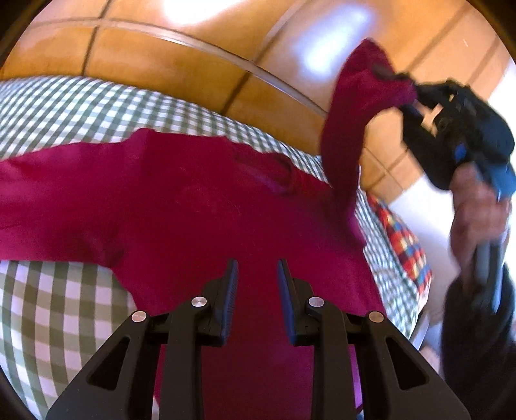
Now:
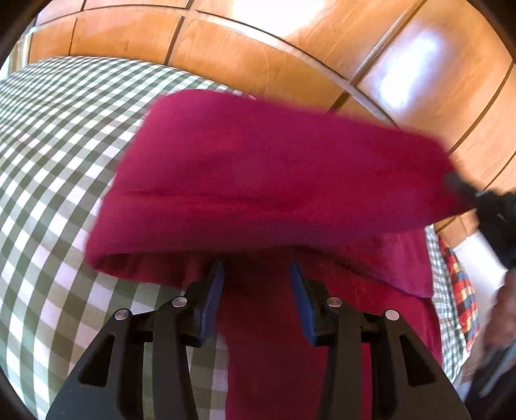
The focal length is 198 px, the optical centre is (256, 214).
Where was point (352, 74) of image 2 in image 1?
[253, 54]
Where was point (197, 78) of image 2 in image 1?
[108, 84]
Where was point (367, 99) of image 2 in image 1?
[270, 76]
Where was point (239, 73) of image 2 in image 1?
[147, 71]
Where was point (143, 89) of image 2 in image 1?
[62, 105]
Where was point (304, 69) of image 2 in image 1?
[206, 57]
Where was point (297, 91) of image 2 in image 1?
[201, 78]
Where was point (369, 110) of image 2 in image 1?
[273, 86]
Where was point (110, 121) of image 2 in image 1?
[37, 142]
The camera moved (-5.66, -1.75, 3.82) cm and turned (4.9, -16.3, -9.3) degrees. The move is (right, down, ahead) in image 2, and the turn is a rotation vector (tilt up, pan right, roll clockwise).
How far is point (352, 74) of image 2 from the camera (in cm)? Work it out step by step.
In image 1: (253, 54)
Lens distortion: too large to triangulate
Estimated depth: about 30.1 cm
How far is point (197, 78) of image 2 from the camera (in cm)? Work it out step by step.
In image 1: (108, 84)
Lens distortion: too large to triangulate
Estimated depth: about 27.8 cm
